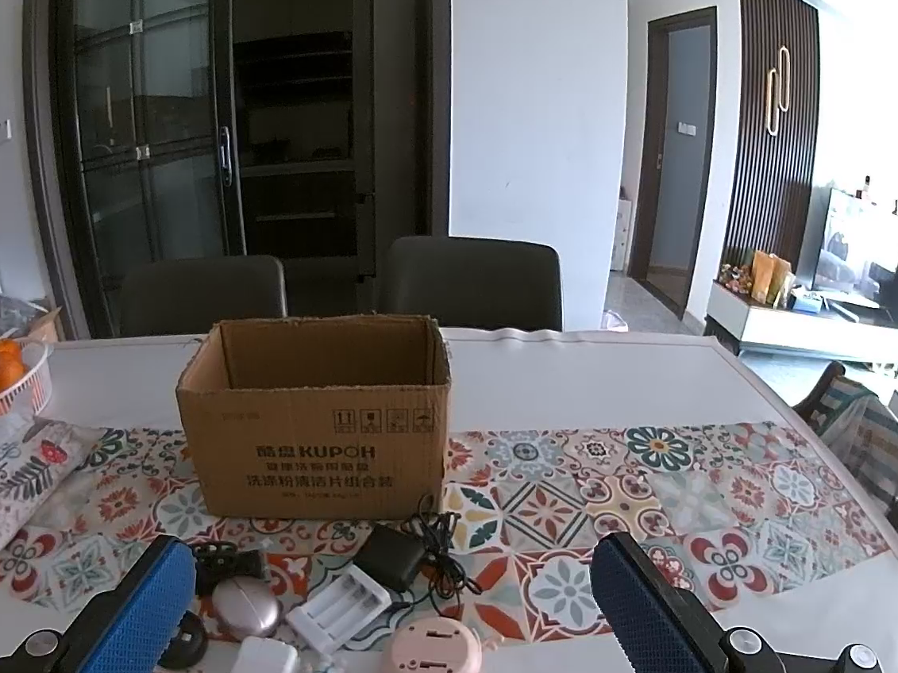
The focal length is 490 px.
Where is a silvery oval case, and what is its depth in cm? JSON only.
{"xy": [245, 605], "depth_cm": 34.6}
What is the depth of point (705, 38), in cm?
206.8
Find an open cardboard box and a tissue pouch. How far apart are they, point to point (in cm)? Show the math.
Open cardboard box: pixel (317, 440), depth ≈ 40.1 cm
Tissue pouch: pixel (22, 476), depth ≈ 43.0 cm
Gap in the image plane ≈ 35.5 cm
Depth gap = 43.0 - 40.1 = 2.9 cm
Total distance = sqrt(gap in the image plane^2 + depth gap^2) = sqrt(35.5^2 + 2.9^2) = 35.6 cm
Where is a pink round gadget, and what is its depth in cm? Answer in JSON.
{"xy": [434, 655], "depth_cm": 30.6}
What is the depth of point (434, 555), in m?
0.404
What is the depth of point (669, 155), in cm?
300.1
